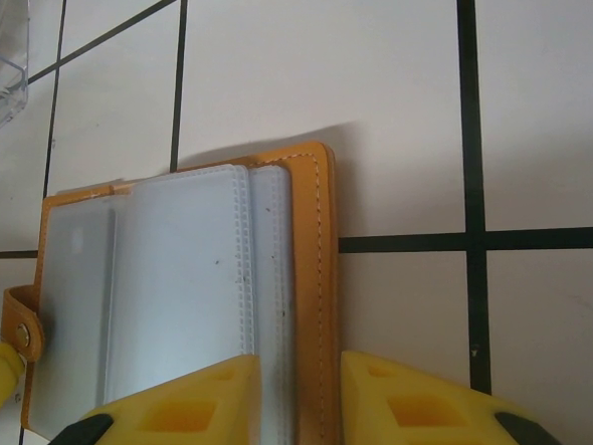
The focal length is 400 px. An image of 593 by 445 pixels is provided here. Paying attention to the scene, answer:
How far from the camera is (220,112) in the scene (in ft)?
0.434

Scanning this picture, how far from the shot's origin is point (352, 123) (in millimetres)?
104

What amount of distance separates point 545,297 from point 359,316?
0.039m

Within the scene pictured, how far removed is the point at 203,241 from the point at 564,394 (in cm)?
8.7

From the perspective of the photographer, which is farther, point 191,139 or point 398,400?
point 191,139

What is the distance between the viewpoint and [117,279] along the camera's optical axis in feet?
0.448

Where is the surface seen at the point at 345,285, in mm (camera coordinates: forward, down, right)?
(99, 16, 12)

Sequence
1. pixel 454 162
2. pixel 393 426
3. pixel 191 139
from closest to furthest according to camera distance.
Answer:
pixel 393 426
pixel 454 162
pixel 191 139

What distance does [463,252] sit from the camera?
85 millimetres

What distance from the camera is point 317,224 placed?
3.76 inches

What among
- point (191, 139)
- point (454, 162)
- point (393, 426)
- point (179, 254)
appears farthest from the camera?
point (191, 139)

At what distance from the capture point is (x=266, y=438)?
0.312ft

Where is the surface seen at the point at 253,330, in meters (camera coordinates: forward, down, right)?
(0.098, 0.027, -0.011)

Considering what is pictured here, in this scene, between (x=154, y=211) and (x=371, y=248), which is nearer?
(x=371, y=248)

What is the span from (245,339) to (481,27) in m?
0.091

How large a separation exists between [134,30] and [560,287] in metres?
0.179

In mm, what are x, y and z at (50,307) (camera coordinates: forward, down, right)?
(162, 36, -102)

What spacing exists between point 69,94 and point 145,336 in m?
0.140

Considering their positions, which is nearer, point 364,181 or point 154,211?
point 364,181

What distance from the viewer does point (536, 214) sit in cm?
7.8

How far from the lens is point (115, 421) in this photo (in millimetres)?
62

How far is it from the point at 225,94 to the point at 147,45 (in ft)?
0.186

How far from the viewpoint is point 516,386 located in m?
0.076
